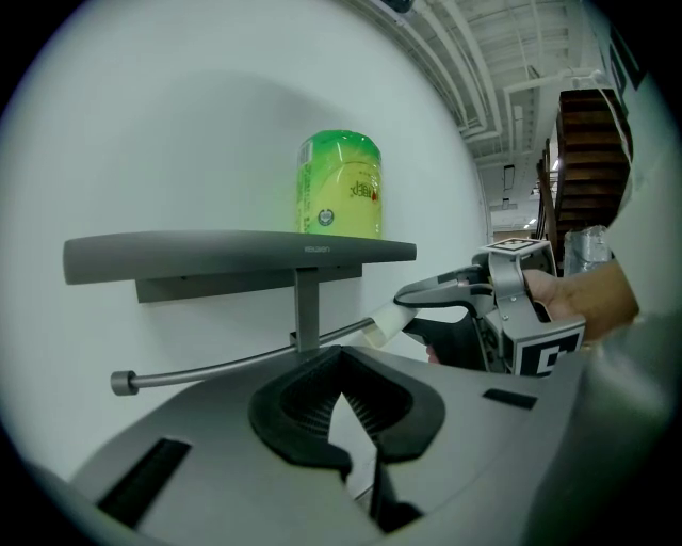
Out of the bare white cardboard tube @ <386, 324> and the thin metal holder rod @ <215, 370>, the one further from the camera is the bare white cardboard tube.
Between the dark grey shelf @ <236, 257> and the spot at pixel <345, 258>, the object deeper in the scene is the spot at pixel <345, 258>.
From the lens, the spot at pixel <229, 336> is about 5.6 inches away.
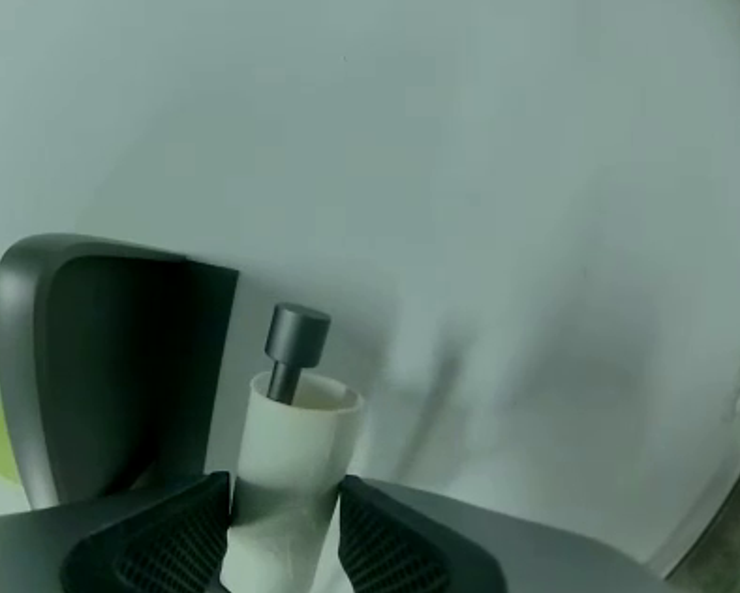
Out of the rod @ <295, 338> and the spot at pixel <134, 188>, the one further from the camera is the spot at pixel <134, 188>.
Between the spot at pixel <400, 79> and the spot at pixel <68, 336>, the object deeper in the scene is the spot at pixel <400, 79>.
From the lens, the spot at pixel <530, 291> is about 6.3 inches away.
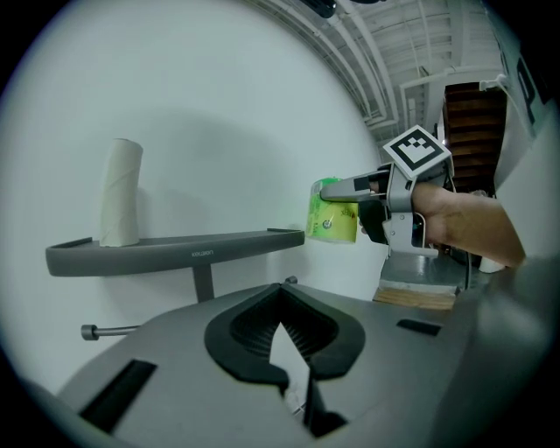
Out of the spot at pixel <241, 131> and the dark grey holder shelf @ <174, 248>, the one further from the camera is the spot at pixel <241, 131>.
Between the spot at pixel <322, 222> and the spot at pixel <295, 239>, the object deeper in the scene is the spot at pixel <322, 222>.
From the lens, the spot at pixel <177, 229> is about 6.2 inches away.
